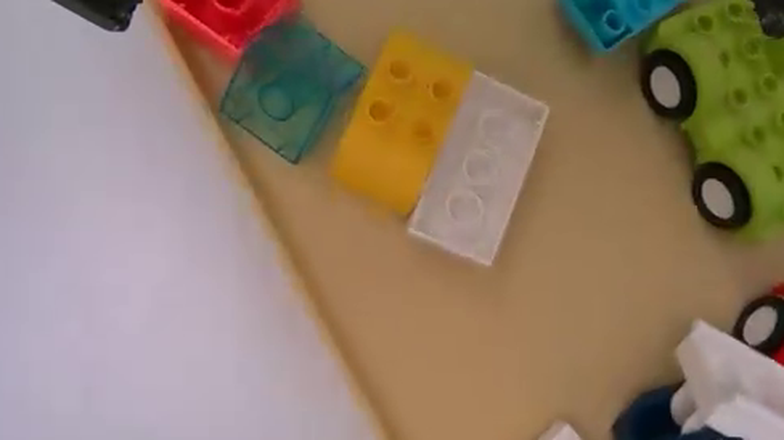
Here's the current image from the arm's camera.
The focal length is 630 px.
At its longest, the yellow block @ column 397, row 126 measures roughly 2.3 inches.
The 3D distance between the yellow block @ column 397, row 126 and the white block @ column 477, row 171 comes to 1.3 inches.
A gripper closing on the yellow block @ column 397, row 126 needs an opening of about 1.3 inches.
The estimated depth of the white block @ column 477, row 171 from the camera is 8.9 inches.
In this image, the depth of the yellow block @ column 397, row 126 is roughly 8.3 inches.
